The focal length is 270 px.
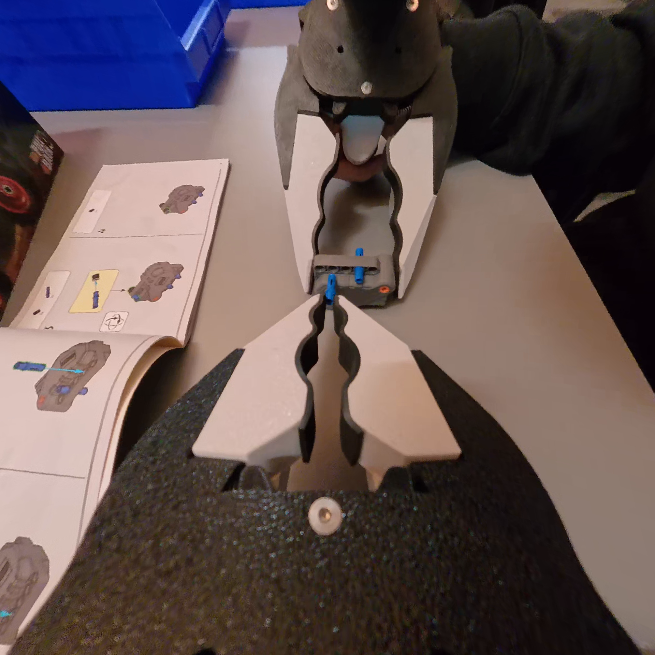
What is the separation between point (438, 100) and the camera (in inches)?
5.97

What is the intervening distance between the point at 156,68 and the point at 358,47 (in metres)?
0.27

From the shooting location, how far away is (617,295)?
197 millimetres

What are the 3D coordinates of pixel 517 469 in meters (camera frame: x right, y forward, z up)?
(0.042, 0.061, -0.032)

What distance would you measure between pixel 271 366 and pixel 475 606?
0.07m

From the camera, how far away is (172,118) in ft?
1.02

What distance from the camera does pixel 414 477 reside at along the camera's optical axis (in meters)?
0.06

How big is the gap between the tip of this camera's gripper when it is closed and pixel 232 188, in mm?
177

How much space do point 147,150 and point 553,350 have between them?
1.316 feet

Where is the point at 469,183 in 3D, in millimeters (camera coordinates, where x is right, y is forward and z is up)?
(128, 248, 130)

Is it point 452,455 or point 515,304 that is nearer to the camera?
point 452,455

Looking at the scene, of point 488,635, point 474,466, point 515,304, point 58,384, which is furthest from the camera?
point 515,304

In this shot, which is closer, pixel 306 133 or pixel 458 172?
pixel 306 133

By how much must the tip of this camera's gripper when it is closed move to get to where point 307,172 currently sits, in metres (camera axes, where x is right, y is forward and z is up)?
(-0.012, 0.010, 0.077)

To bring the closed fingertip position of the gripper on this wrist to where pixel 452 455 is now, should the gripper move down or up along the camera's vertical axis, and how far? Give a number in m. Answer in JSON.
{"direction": "down", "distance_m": 0.044}

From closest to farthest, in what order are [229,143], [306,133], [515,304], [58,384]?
[58,384]
[306,133]
[515,304]
[229,143]

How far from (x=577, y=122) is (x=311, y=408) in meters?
0.31

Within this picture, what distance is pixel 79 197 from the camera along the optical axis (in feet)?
0.84

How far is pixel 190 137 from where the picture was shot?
292mm

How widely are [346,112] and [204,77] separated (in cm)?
28.3

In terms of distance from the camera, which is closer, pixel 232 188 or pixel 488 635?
pixel 488 635

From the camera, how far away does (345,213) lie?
23.7 centimetres

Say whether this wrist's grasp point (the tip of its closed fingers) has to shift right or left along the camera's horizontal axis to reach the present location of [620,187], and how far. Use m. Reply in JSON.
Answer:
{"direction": "right", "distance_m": 0.292}

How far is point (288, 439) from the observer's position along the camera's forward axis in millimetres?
68

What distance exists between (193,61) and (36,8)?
126 millimetres

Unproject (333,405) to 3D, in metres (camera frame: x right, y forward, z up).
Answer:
(0.004, 0.166, -0.047)

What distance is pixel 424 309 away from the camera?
0.19 m
